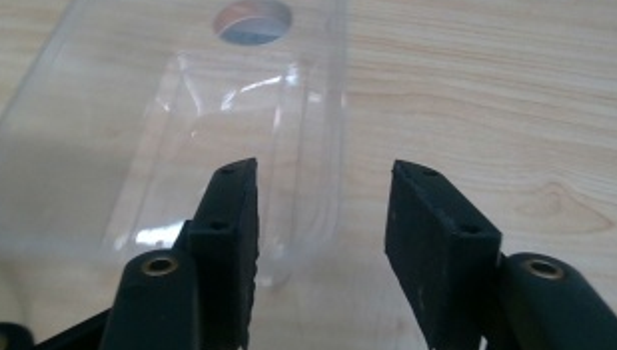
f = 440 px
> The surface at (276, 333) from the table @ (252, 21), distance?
18.9 centimeters
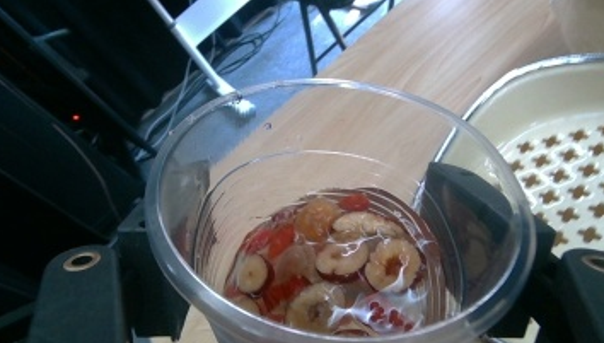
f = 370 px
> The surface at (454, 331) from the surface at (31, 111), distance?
130.8 centimeters
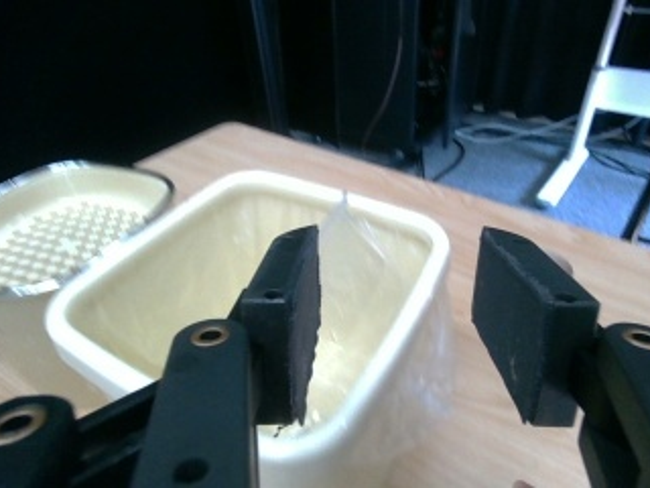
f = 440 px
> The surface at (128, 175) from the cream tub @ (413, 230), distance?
23.9 centimeters
